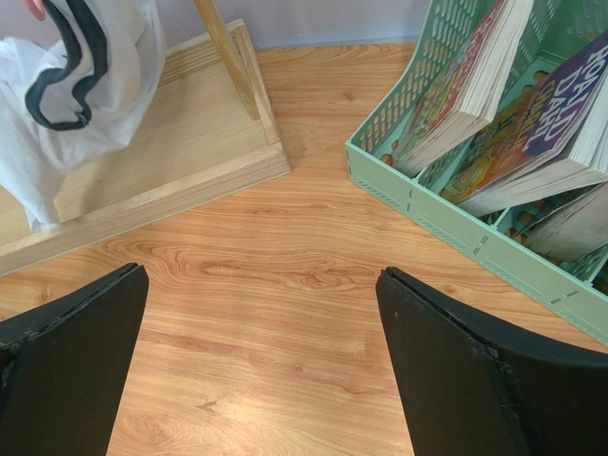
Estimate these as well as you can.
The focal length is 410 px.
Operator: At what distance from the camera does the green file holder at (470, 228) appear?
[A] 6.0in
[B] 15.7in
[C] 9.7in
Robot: [B] 15.7in
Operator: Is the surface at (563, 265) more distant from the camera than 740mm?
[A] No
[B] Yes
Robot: [A] No
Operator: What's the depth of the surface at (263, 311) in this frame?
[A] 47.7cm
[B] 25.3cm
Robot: [A] 47.7cm
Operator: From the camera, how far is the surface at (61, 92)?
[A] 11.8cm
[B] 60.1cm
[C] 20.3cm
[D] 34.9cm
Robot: [D] 34.9cm
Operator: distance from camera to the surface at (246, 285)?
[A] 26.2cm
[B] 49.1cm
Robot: [B] 49.1cm
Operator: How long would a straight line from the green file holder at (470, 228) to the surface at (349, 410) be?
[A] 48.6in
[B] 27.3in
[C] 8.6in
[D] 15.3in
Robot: [C] 8.6in
